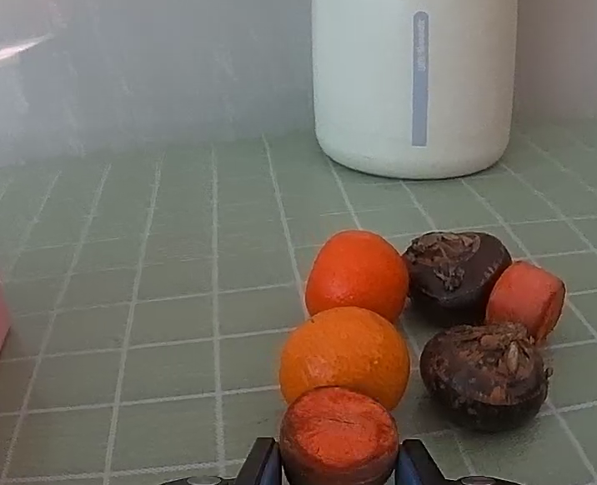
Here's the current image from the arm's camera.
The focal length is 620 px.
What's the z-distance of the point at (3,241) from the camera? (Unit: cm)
33.4 cm.
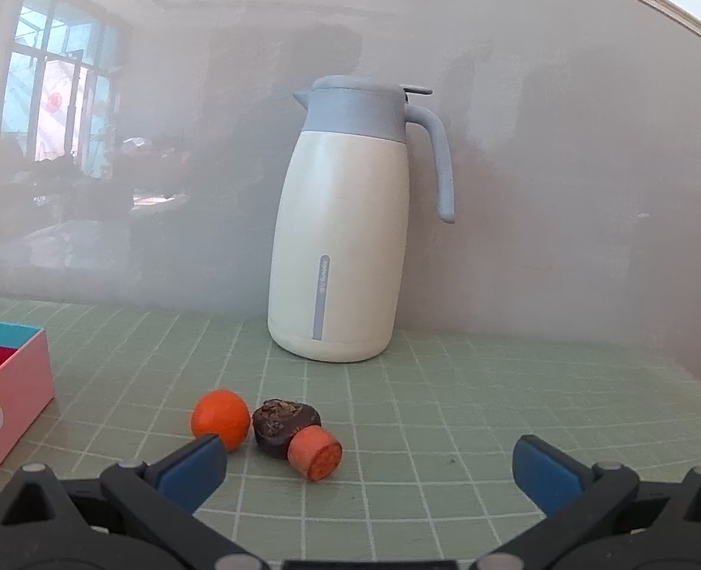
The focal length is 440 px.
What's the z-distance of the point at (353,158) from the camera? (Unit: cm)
37.9 cm.
